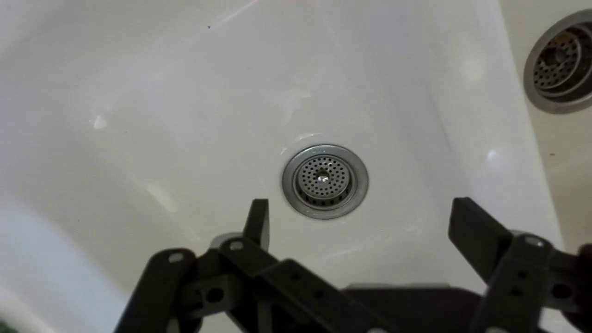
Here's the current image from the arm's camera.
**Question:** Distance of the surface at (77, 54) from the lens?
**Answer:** about 35.8 centimeters

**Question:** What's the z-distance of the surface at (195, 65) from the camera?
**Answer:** about 38.1 centimeters

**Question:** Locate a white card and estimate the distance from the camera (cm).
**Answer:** I can't find the white card in this picture.

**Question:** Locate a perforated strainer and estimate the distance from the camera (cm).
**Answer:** (323, 180), 45.0 centimeters

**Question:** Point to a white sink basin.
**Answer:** (162, 115)

